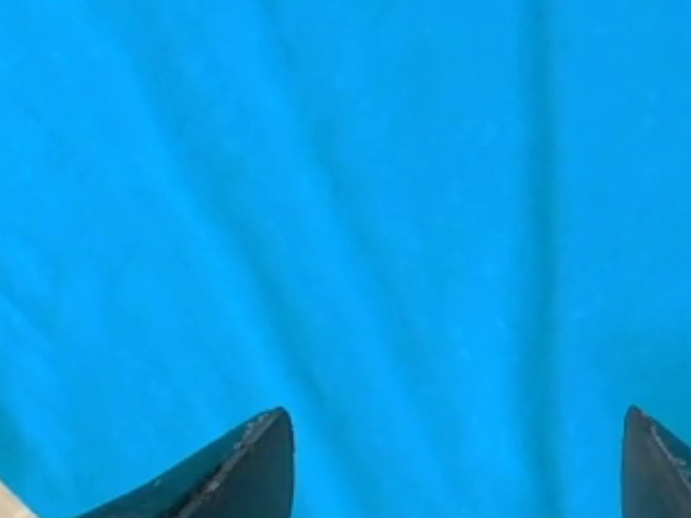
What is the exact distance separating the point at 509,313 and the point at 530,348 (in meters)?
0.011

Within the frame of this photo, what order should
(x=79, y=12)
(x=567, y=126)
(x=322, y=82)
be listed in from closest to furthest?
1. (x=567, y=126)
2. (x=322, y=82)
3. (x=79, y=12)

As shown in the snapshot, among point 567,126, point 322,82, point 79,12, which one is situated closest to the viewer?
point 567,126

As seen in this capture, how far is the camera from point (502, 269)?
24.6 cm

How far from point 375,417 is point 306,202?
0.209 ft

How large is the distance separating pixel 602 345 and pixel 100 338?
0.488ft

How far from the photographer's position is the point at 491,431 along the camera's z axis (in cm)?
24.9

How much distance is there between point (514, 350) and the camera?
24.6 centimetres

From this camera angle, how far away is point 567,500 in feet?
0.800

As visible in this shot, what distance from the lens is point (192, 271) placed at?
0.274 metres

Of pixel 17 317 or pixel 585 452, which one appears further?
pixel 17 317

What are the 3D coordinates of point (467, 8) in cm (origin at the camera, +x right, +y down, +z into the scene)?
(3.3, -6.7, 24.5)

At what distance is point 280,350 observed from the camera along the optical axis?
0.875 feet

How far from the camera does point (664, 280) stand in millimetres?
233

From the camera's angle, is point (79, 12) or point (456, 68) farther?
point (79, 12)

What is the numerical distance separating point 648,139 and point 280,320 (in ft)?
0.374

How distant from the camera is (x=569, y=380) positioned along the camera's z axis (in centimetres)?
24.2

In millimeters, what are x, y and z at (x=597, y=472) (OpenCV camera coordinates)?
(69, 59, 241)

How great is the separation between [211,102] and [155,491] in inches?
6.84

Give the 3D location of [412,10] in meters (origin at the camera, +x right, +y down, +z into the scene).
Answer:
(0.019, -0.067, 0.249)

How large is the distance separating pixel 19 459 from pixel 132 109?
0.373ft

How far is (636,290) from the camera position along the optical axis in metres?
0.235

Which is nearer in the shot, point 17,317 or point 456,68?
point 456,68
